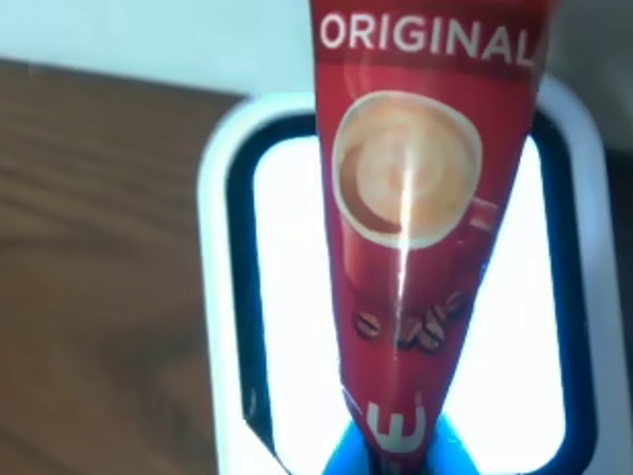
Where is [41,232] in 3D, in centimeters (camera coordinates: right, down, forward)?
(-10.0, -0.2, 25.7)

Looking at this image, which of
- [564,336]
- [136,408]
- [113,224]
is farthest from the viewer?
[113,224]

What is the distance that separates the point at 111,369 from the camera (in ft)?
0.758

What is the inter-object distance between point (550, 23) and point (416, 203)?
23 millimetres

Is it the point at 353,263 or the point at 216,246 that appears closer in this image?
the point at 353,263

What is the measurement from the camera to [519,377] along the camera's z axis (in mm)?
131

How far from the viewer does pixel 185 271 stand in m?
0.238

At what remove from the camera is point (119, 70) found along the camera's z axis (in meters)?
0.271

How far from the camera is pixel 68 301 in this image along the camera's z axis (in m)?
0.244

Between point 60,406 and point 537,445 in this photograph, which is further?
point 60,406

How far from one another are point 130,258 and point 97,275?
0.51 inches

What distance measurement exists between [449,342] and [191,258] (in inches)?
6.96

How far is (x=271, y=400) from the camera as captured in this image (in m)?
0.142

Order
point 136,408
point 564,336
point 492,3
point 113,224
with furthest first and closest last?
point 113,224 → point 136,408 → point 564,336 → point 492,3

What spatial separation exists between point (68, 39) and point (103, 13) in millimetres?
33

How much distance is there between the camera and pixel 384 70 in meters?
0.066

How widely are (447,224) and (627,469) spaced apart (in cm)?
9.1

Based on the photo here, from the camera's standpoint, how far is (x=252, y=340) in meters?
0.143

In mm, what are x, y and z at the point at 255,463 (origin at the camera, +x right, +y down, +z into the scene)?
(-12, 48, 142)

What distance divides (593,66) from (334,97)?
138mm

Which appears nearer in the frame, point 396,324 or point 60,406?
point 396,324

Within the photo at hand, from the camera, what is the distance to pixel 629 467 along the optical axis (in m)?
0.128

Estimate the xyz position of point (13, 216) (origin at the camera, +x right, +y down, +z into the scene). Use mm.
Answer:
(-113, -8, 262)
